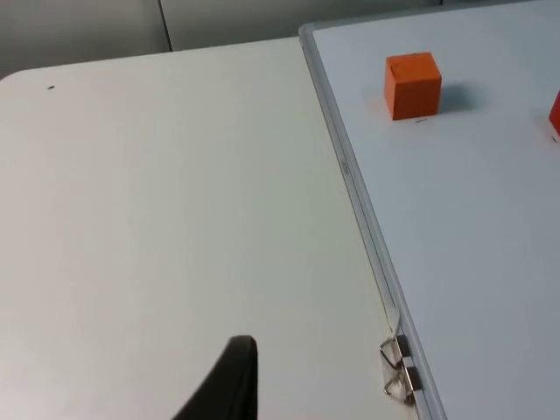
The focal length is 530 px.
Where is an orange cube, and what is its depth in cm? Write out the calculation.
Position in the image: (413, 76)
Edges: (409, 54), (416, 116)
Size in the image = √((416 − 409)² + (116 − 54)²) = 62 px
True size ≈ 6.7 cm
Distance = focal length × true size / size in the image = 530 × 6.7 / 62 = 57.3 cm
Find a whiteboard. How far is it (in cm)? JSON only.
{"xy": [461, 181], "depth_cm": 53.5}
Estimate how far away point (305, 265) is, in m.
0.49
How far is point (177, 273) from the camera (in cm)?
49.3
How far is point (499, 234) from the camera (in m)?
0.49
